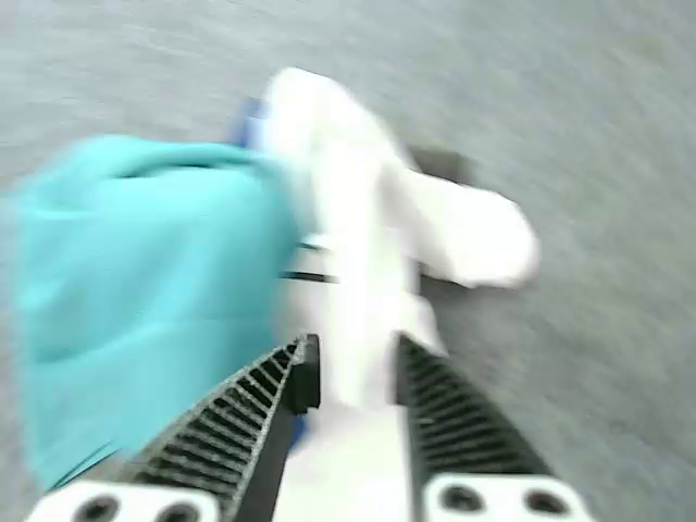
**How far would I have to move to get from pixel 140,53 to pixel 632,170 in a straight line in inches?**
13.1 inches.

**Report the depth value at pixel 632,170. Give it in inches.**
11.7 inches.

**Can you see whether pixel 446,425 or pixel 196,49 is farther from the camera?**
Pixel 196,49.

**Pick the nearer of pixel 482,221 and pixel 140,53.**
Pixel 482,221.

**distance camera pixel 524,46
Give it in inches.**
12.8 inches.

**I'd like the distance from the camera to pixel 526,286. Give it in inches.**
11.2 inches.

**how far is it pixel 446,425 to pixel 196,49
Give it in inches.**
13.1 inches.

